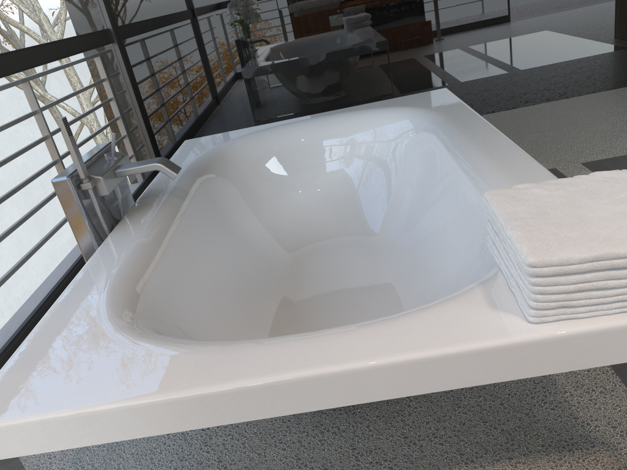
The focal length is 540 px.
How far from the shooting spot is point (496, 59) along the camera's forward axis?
3.71m

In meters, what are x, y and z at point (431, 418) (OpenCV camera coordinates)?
(0.31, 0.50, 1.44)

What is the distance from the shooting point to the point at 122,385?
3.26ft

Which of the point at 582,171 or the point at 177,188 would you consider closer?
the point at 177,188

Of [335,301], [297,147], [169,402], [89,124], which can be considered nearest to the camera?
[169,402]

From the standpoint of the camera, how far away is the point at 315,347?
3.22ft

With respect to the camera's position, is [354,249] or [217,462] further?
[354,249]

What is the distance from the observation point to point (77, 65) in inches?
171

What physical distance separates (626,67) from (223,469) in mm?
3752

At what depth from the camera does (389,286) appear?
202 cm

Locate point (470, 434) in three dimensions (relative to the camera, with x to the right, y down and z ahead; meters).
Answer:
(0.39, 0.52, 1.36)

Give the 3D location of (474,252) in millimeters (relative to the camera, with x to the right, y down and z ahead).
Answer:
(452, 64, 1526)

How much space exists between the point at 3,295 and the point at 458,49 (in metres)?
3.18

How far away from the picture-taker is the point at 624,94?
3640 mm

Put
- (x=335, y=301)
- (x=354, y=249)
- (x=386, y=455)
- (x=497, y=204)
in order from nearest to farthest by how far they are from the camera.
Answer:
(x=497, y=204) < (x=386, y=455) < (x=335, y=301) < (x=354, y=249)

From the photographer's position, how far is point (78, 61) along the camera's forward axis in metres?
5.84

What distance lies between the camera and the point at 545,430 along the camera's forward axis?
133 cm

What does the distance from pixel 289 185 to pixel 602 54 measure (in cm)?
256

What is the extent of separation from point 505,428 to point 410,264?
0.76m

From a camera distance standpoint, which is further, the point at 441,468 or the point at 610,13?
the point at 610,13

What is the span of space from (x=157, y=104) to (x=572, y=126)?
273 cm

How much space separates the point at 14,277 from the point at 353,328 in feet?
8.75

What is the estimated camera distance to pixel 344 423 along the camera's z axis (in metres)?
1.49
